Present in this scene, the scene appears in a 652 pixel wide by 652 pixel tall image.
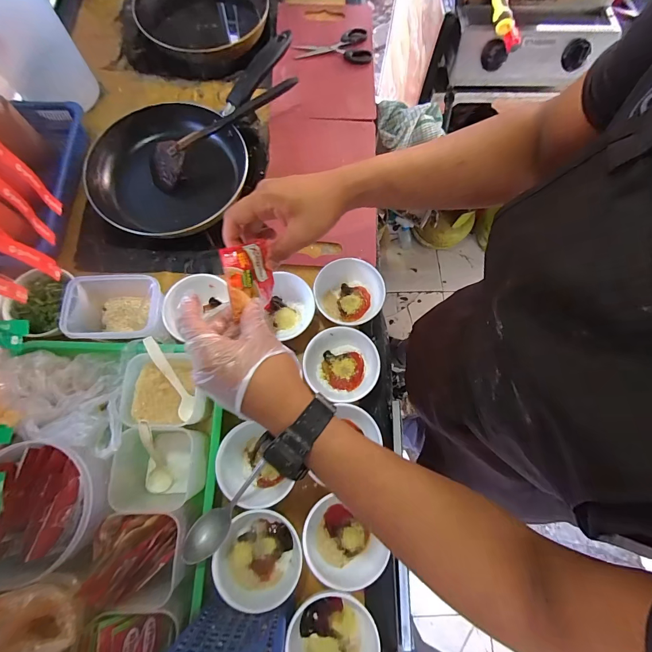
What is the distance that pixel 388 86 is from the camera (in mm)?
1183

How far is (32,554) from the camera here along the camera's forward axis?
12.37 inches

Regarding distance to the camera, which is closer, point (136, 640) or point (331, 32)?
point (136, 640)

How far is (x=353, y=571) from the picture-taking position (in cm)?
37.5

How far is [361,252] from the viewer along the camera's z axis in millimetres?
514

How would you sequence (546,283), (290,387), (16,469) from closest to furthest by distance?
(546,283)
(290,387)
(16,469)

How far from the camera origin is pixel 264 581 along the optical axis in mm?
373

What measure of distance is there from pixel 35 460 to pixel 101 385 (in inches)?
3.55

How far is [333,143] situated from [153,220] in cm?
31.9

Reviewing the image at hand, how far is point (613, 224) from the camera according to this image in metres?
0.207

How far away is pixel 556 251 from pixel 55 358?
1.739ft

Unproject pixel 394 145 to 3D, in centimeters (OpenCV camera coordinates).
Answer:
(17.7, -46.9, 88.1)

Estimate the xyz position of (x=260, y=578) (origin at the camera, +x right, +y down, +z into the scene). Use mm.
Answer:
(-73, 279, 375)

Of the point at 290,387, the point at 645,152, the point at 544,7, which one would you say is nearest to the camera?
the point at 645,152

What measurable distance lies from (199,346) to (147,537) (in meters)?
0.207

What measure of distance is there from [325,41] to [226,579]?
848 millimetres

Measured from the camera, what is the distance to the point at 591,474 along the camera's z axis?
0.647ft

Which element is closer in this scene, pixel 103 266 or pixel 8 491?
pixel 8 491

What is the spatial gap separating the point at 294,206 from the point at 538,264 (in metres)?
0.228

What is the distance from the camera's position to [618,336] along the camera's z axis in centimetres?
19.8

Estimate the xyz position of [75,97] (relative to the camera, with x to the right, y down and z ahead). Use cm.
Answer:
(-44.0, -40.0, 59.5)

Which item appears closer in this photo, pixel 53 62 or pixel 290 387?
pixel 290 387

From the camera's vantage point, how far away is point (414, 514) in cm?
26.3
